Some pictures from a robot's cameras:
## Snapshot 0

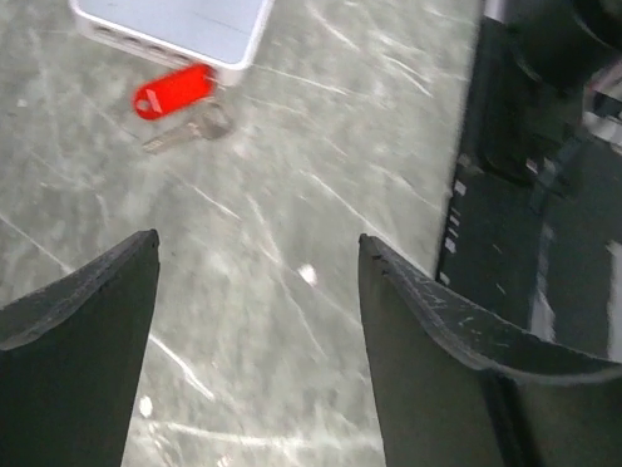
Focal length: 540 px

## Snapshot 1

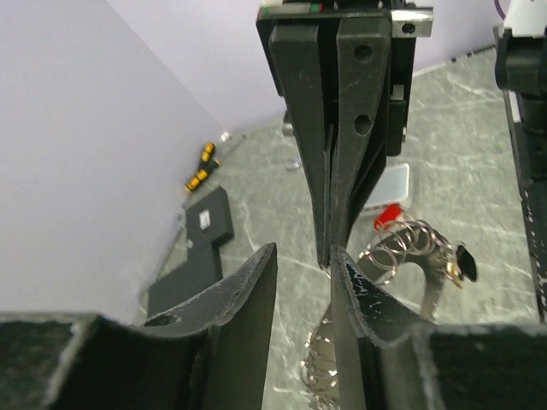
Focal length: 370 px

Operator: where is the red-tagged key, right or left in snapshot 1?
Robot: Right.
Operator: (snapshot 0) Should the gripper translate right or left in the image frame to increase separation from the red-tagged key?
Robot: Right.
